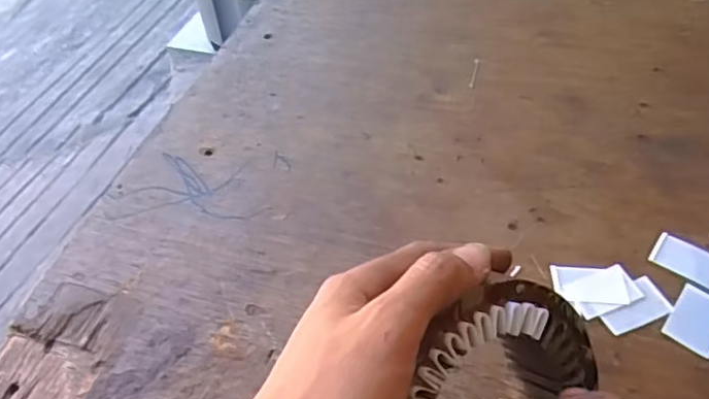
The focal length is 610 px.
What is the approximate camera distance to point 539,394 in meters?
0.300

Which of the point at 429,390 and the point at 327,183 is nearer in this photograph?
the point at 429,390

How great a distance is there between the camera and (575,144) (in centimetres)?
49.0

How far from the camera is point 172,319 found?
39.6 centimetres

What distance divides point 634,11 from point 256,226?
44.3cm

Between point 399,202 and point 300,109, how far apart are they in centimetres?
14.3

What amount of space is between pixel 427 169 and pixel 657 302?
185 millimetres

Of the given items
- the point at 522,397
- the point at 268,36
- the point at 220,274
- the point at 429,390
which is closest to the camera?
the point at 429,390

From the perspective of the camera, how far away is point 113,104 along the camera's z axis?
1957mm

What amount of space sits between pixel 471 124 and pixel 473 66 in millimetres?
87

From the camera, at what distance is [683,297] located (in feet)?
1.272

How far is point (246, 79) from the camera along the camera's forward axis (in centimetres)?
57.7

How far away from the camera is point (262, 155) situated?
1.648ft

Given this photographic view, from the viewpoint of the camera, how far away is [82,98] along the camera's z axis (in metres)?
2.479

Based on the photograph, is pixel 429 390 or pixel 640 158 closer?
pixel 429 390

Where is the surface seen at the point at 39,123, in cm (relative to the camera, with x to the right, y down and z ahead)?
(-126.7, -30.6, 240.7)

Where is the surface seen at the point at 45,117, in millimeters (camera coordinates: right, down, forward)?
(-1255, -334, 2432)

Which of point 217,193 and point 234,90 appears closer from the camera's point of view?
point 217,193

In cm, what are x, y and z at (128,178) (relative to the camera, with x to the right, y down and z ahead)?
(-18.3, -1.7, 48.6)

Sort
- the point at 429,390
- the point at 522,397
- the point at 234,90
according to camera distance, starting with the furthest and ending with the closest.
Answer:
1. the point at 234,90
2. the point at 522,397
3. the point at 429,390

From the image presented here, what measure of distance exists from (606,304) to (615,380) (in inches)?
2.01

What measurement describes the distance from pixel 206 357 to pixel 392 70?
330 millimetres

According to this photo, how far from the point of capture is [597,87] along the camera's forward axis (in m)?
0.538
